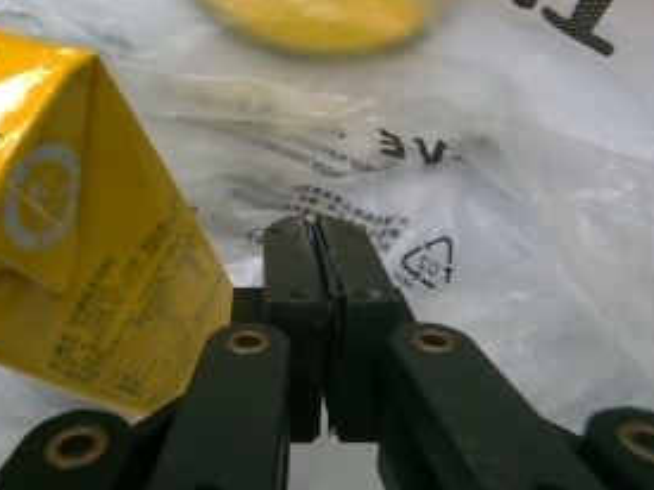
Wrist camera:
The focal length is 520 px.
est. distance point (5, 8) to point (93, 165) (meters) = 0.19
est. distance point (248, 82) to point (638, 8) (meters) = 0.15
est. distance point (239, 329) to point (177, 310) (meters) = 0.04
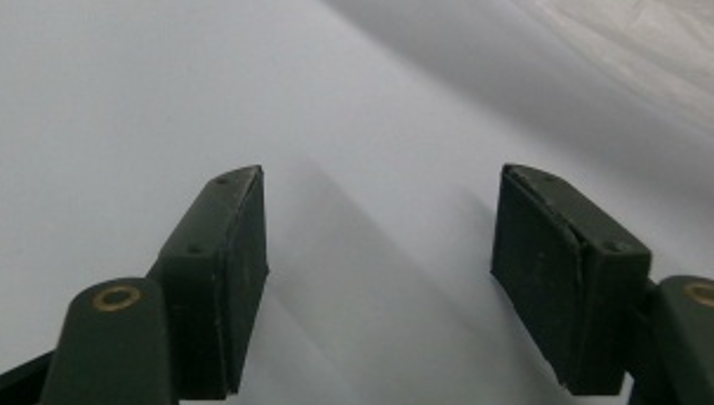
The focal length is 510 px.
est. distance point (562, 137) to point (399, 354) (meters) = 0.06
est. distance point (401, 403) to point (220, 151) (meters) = 0.07
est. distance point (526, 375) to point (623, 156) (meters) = 0.05
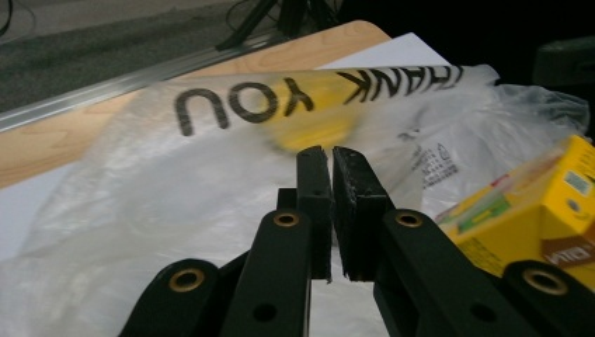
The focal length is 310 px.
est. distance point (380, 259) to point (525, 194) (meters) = 0.10
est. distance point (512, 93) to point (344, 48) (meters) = 0.23
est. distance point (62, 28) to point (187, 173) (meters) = 1.35
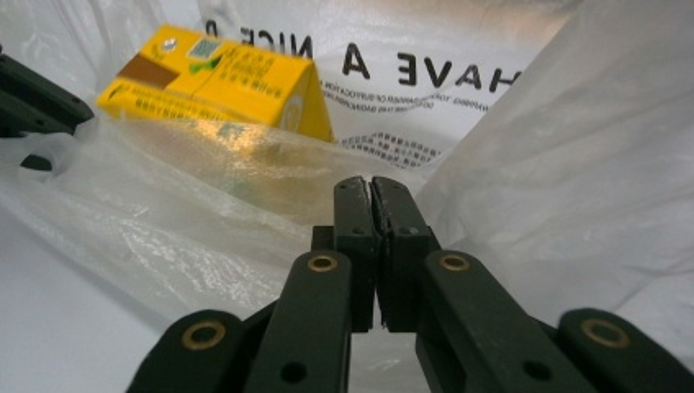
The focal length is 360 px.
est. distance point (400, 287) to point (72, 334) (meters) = 0.20
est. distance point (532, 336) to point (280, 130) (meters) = 0.09
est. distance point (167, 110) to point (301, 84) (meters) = 0.04
